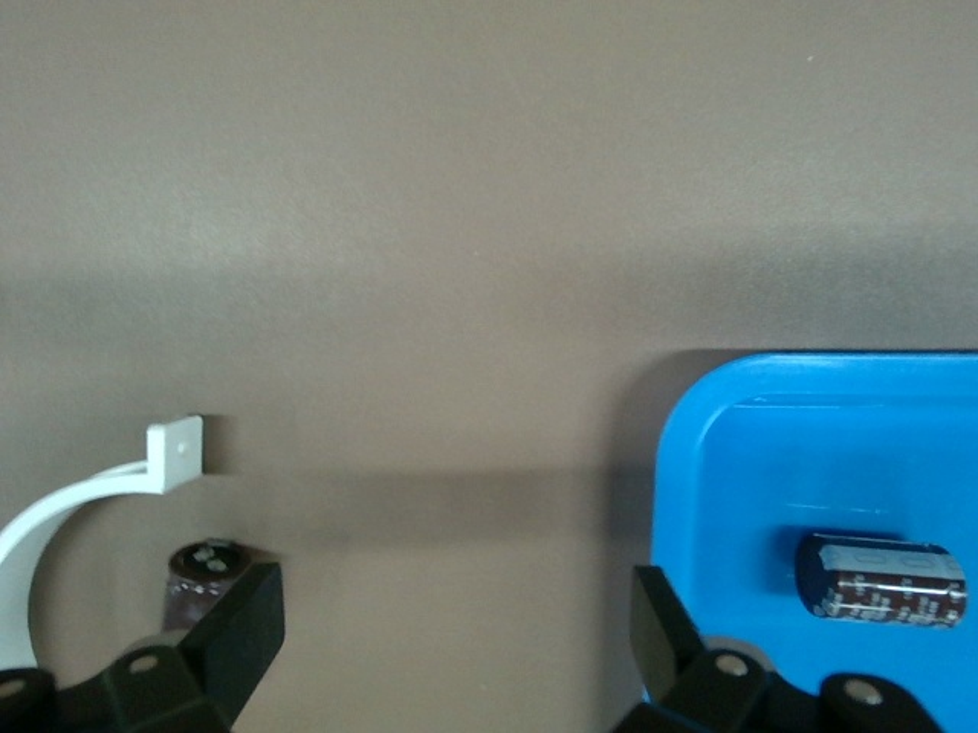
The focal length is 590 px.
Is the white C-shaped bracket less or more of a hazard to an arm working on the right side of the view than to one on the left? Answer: less
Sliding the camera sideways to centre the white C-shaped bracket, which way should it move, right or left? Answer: left
